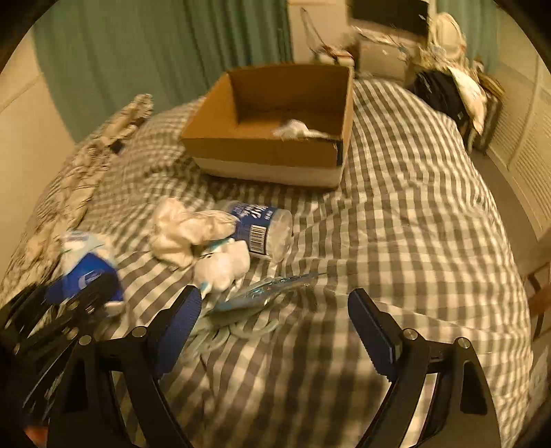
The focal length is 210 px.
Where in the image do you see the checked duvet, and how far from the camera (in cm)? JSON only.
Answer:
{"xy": [413, 214], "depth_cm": 18.5}

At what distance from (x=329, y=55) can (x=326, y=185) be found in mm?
1580

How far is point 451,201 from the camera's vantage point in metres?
0.173

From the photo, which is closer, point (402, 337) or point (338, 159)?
point (402, 337)

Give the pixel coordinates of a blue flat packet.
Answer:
(271, 289)

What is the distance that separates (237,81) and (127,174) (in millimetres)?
286

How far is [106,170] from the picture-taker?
38.6 centimetres

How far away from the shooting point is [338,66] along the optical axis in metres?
0.250

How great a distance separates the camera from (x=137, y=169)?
0.338 metres

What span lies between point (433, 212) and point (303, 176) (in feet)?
0.531

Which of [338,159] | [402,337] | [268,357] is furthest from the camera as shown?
[338,159]

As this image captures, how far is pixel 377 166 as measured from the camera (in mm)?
262

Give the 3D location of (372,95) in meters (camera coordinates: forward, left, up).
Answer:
(0.298, -0.175, 0.246)

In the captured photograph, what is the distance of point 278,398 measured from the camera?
0.376 feet

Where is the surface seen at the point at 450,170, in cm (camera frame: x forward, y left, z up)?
(21.1, -24.3, 8.4)

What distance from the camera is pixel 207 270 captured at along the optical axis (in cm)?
18.6

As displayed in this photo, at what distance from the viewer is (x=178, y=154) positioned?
0.335m

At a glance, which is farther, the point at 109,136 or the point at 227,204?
the point at 109,136

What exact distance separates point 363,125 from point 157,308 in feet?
1.261
